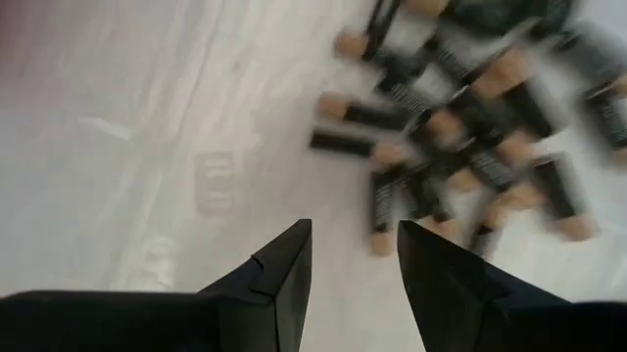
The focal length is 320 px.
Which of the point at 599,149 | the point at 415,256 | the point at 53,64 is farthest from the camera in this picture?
the point at 599,149

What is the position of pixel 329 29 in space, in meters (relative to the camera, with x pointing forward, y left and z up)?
(0.148, -0.006, 0.070)

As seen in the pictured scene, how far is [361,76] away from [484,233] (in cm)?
10.3

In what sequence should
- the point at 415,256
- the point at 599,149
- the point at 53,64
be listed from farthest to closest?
the point at 599,149
the point at 53,64
the point at 415,256

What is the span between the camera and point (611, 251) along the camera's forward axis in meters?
0.187

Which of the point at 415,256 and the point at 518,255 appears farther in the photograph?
the point at 518,255

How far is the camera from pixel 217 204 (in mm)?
157

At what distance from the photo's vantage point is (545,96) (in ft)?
0.542

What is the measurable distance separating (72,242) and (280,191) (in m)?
0.104

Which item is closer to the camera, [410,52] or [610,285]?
[410,52]

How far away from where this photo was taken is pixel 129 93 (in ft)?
0.472

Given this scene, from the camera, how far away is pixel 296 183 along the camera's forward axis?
15.9cm

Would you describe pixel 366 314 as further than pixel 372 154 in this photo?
Yes

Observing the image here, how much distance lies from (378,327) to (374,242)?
56mm

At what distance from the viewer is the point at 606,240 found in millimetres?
185

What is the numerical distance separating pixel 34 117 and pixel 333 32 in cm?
14.2

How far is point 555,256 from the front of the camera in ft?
0.601

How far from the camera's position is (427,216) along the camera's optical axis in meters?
0.161

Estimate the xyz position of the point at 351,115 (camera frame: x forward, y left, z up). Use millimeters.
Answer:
(149, -16, 30)

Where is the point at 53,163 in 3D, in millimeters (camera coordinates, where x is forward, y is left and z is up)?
(146, 122, 7)

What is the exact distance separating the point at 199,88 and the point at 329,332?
14.6 centimetres

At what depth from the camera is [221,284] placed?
6.5 centimetres

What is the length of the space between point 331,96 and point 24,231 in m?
0.161
